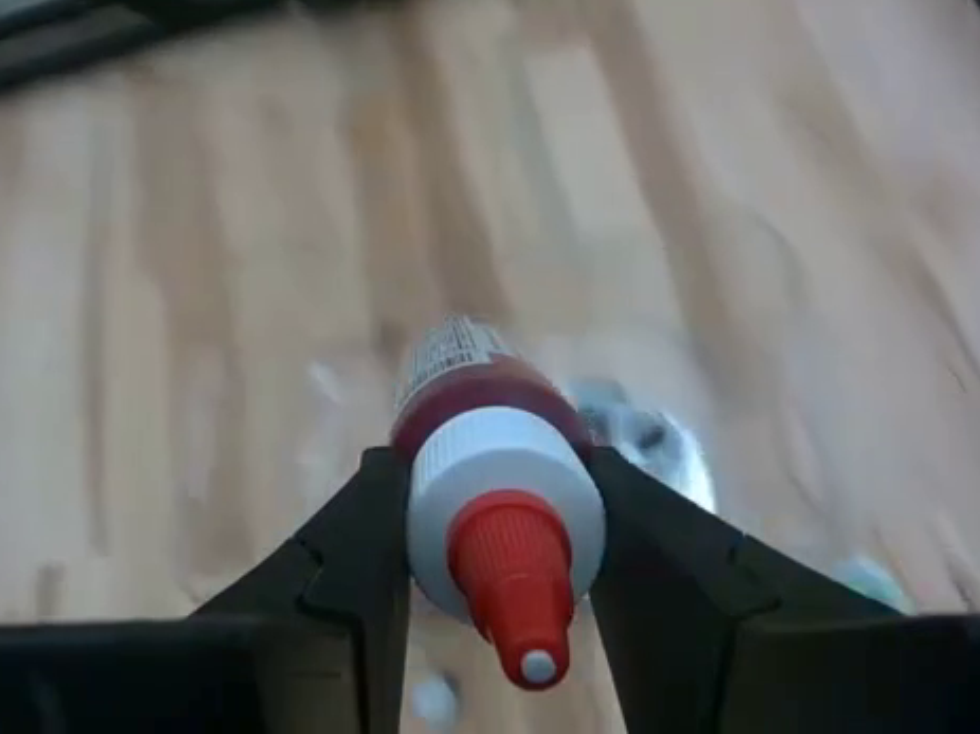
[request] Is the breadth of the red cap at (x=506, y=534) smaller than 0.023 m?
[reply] Yes.
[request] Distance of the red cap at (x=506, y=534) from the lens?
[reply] Around 8.1 cm.
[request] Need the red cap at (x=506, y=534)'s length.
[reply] Around 2.2 cm.
